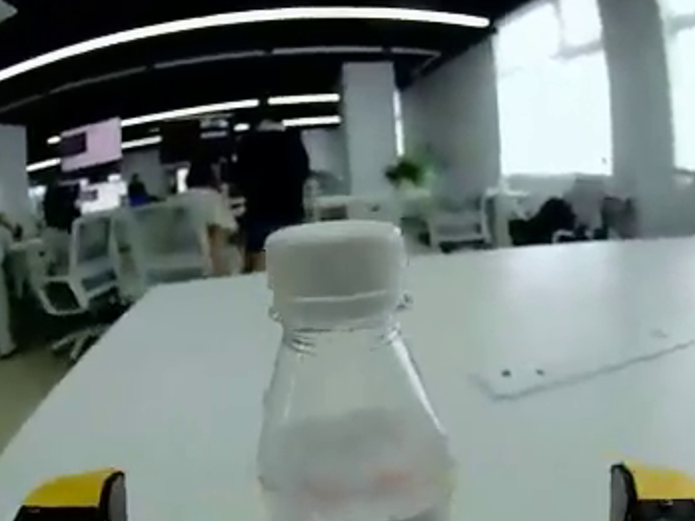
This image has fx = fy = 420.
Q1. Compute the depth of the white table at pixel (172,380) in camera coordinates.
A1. Its depth is about 41.4 cm.

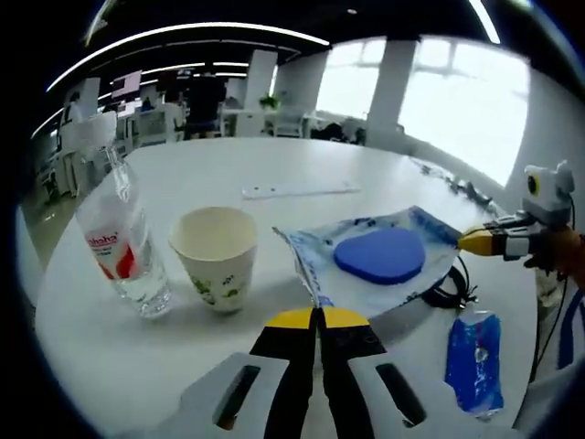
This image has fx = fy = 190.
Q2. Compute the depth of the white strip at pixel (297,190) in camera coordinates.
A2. Its depth is about 40.1 cm.

